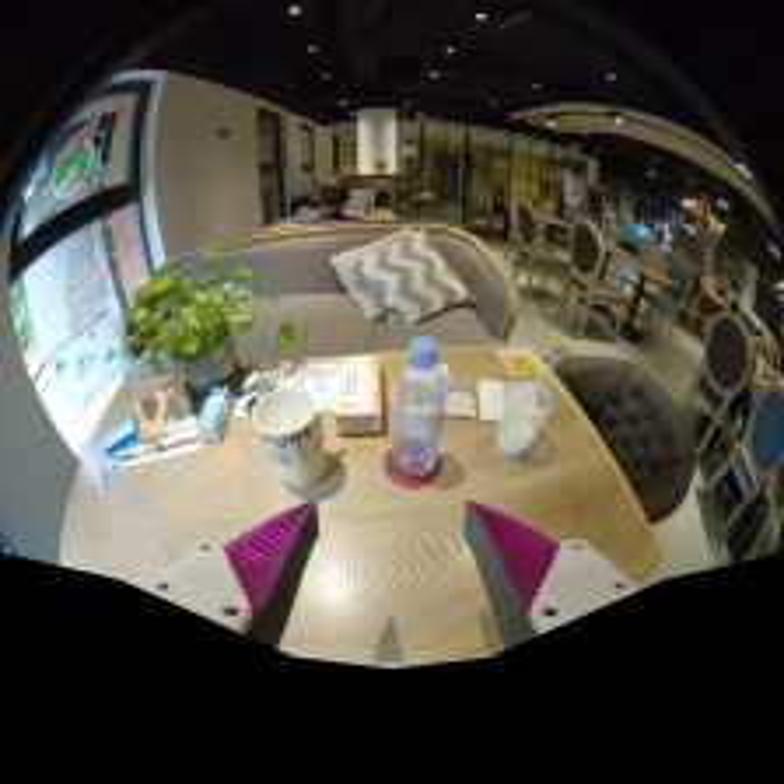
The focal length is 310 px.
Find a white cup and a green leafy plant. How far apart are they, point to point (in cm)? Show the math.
White cup: at (299, 449), depth: about 37.3 cm
Green leafy plant: at (176, 316), depth: about 46.2 cm
Gap across the image: about 36.6 cm
Depth gap = 46.2 - 37.3 = 8.9 cm
Distance = sqrt(gap across the image^2 + depth gap^2) = sqrt(36.6^2 + 8.9^2) = 37.7 cm
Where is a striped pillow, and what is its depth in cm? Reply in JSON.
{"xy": [344, 264], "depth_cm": 133.0}
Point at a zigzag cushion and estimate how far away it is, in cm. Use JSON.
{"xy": [411, 278], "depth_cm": 123.1}
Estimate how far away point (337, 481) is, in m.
0.45
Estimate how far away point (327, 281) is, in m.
1.42
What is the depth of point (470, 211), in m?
5.21
